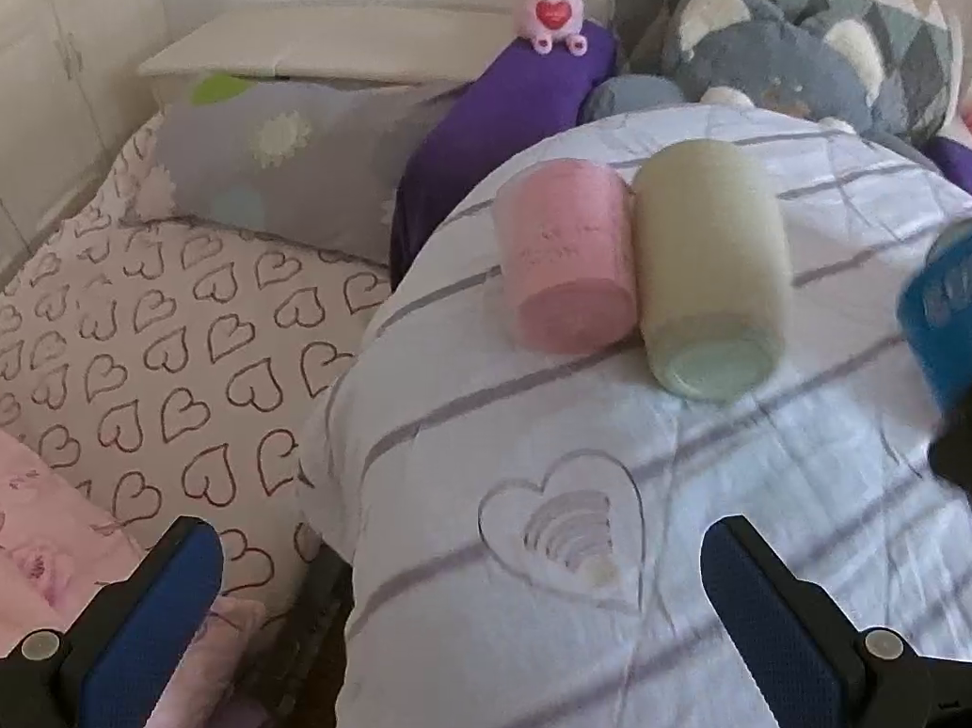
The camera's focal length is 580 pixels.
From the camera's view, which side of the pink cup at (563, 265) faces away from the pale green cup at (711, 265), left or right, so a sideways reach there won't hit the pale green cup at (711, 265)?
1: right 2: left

2

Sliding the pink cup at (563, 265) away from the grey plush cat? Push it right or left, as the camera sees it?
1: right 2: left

2

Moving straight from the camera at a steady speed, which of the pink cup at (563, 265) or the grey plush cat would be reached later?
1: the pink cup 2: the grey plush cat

2

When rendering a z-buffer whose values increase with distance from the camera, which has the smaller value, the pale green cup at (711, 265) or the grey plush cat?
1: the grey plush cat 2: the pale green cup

2

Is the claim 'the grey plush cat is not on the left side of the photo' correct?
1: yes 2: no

1

